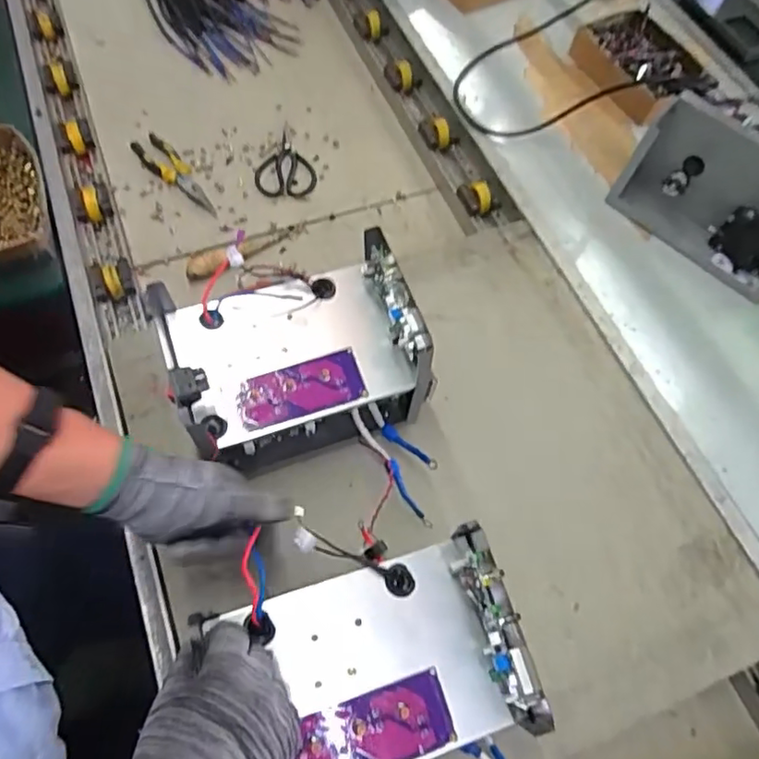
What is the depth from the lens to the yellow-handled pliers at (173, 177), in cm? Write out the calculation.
Edges: (130, 145), (215, 208)
Real span across the line of sight ≈ 17.0 cm
Span in the image = √((215 - 130)² + (208 - 145)²) = 106 px
Focal length ≈ 590 px
Depth = focal length · real span / span in the image = 590 · 17.0 / 106 = 94.6 cm
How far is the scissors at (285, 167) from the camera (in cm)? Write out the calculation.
Edges: (290, 131), (254, 183)
Real span across the line of sight ≈ 10.5 cm
Span in the image = √((290 - 254)² + (183 - 131)²) = 63 px
Depth = focal length · real span / span in the image = 590 · 10.5 / 63 = 98.3 cm
